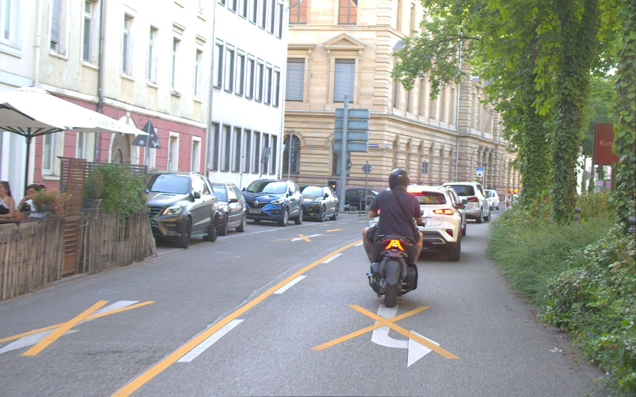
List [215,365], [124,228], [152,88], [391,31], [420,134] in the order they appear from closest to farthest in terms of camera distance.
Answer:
[215,365], [124,228], [152,88], [391,31], [420,134]

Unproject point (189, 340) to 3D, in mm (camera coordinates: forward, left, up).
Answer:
(10956, 1217, -1402)

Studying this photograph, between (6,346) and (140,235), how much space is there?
10060mm

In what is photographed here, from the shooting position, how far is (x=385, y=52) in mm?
70865

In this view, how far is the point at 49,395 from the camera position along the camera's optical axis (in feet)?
26.4

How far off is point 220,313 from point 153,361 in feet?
11.7

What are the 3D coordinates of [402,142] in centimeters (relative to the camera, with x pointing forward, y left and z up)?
(7242, -554, 333)

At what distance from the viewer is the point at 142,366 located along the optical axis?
9.38 m

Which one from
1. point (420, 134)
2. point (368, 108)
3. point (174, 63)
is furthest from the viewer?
point (420, 134)

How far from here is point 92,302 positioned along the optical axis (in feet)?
47.1

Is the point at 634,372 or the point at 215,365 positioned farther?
the point at 215,365

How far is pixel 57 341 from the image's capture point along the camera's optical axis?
11.0 m

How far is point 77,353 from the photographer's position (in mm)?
10146

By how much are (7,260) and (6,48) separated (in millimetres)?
12706

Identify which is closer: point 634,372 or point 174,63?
point 634,372

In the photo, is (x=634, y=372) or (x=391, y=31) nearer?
(x=634, y=372)

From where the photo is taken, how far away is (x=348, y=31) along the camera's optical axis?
71.5 meters

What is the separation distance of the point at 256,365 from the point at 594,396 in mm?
2820

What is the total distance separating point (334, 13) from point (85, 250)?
55365 mm

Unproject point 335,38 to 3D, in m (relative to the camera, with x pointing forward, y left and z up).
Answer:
(71.71, -1.23, 9.81)

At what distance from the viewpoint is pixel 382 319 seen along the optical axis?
1272 cm

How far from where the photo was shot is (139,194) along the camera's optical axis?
20642 millimetres

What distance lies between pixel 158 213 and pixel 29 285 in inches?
268
